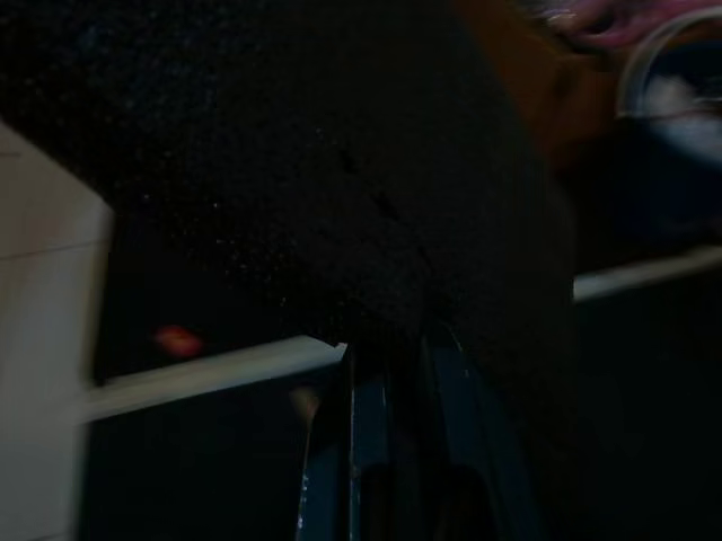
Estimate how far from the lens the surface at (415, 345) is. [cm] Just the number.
8
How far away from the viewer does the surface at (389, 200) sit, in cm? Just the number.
10
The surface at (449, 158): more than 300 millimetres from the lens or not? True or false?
false
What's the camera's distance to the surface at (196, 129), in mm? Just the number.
69
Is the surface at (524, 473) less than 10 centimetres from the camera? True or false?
true
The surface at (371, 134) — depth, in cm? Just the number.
11
